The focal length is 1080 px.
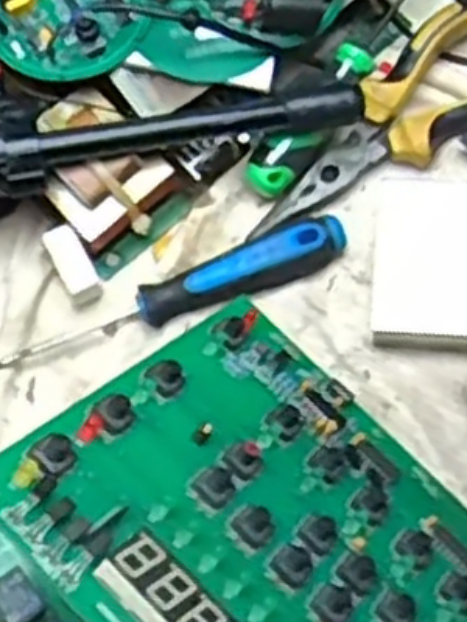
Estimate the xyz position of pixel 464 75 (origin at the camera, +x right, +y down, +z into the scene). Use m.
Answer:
(0.109, -0.111, 0.495)

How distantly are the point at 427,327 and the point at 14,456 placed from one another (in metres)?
0.18

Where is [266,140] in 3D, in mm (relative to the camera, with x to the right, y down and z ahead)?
(15, -75, 472)

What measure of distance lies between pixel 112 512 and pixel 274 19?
0.748 feet

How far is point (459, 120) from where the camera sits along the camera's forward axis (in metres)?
0.47

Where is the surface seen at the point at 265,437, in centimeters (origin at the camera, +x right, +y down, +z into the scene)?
(1.2, 4.6, 39.7)

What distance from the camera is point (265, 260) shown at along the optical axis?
0.46m

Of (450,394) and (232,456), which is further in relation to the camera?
(450,394)

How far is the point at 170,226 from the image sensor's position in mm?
490

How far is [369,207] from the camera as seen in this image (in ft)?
1.54

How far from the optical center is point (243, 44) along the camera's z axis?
0.46 metres

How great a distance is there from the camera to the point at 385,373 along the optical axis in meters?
0.45

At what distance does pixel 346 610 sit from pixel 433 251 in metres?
0.16

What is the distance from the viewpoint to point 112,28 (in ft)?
1.50

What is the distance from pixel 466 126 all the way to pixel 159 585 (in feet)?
0.84

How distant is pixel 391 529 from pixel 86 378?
0.483 ft

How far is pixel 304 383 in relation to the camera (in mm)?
427

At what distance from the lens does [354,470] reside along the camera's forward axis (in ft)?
1.34

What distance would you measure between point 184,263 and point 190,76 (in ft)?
0.27
